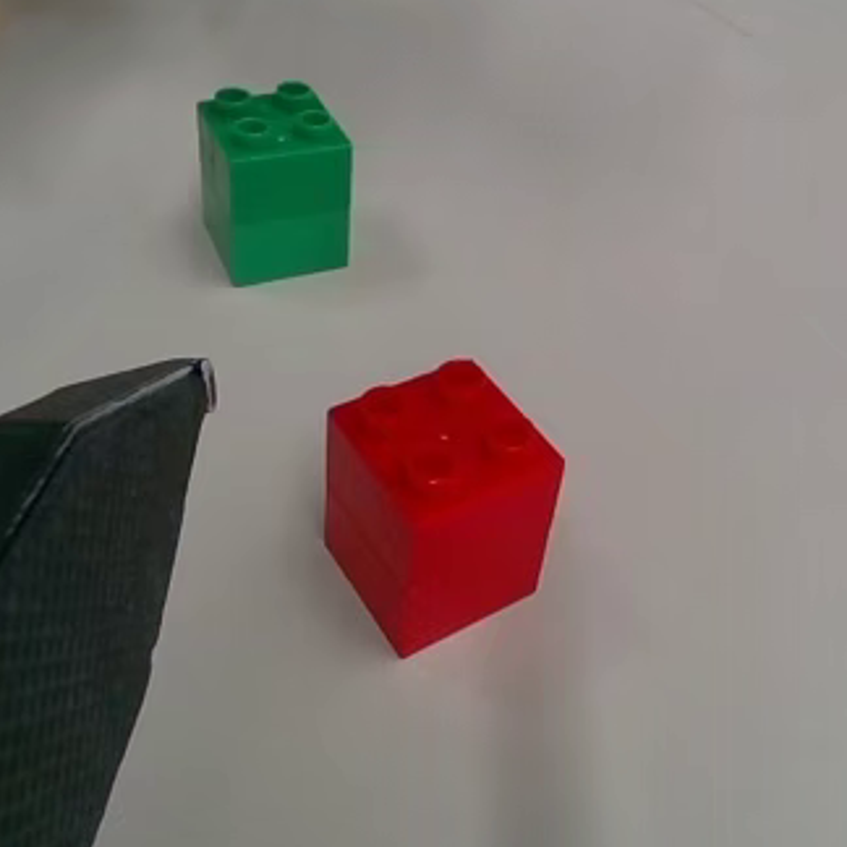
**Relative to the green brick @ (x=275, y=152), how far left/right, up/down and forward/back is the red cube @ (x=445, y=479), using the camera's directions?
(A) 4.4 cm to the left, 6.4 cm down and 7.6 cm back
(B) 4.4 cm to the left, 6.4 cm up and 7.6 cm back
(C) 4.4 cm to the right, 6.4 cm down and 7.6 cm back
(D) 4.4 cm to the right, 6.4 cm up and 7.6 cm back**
(C)

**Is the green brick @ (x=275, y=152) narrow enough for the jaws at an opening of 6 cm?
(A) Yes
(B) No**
(A)

